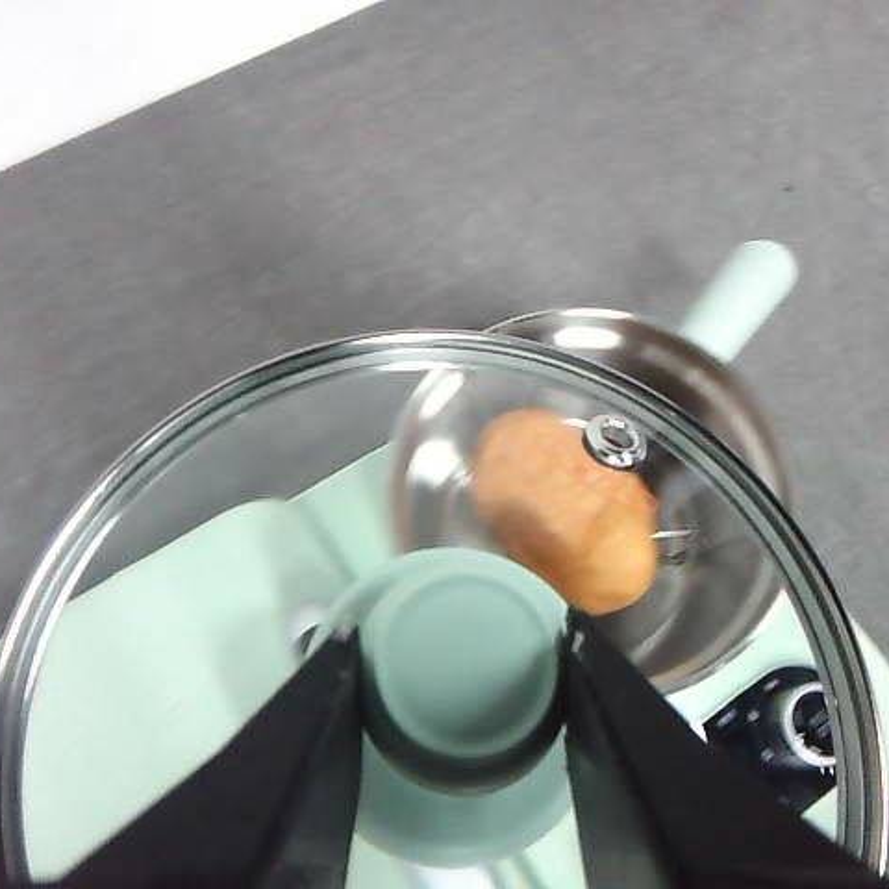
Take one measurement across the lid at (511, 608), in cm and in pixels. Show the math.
True span: about 15.0 cm
Edges: (17, 608), (839, 608)
Span in pixels = 839 - 17 = 822 px
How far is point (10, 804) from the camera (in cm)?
13.9
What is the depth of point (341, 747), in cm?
10.5
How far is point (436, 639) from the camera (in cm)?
11.3
